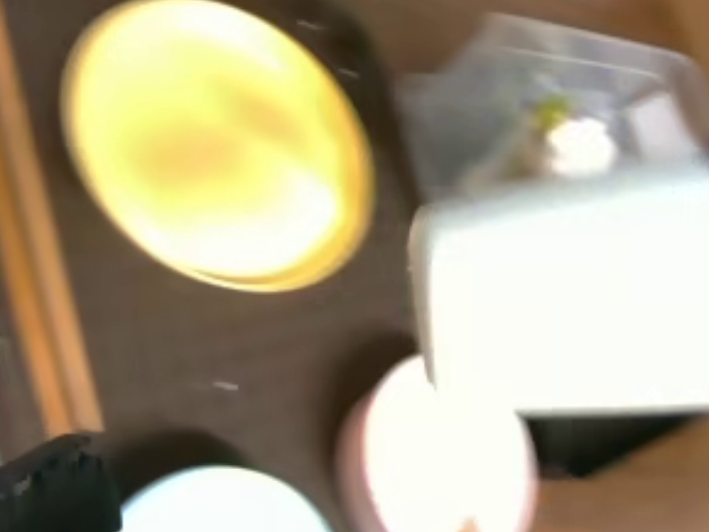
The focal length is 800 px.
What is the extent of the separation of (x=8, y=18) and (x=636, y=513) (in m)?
0.541

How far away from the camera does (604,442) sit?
22.98 inches

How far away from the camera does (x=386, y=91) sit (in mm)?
592

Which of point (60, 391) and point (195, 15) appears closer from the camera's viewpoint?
point (60, 391)

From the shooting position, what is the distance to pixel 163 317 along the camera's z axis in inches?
16.98

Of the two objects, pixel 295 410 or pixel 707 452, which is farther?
pixel 707 452

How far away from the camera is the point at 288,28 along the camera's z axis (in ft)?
1.813

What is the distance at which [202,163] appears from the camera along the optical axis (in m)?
0.474

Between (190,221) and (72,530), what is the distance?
14.56 inches

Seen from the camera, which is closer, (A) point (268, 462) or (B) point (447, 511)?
(A) point (268, 462)

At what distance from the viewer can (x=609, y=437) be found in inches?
23.24

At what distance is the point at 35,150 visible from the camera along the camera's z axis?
1.372ft

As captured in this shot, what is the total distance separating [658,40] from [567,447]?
0.604 metres

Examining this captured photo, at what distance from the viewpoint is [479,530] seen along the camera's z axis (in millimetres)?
479

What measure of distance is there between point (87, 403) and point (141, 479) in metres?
0.043

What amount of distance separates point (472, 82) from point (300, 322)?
213 mm

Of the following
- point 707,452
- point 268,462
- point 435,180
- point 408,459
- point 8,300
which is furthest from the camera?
point 707,452

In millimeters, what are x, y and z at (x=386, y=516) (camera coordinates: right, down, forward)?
(19, 130, 431)

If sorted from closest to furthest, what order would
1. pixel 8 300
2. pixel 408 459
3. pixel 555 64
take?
pixel 8 300 → pixel 408 459 → pixel 555 64

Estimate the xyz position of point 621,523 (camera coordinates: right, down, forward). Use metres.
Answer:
(0.203, 0.195, 0.595)

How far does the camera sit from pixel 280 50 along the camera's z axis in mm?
517

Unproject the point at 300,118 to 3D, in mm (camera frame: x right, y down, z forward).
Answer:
(-34, -97, 527)

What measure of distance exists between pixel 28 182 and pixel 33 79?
58mm
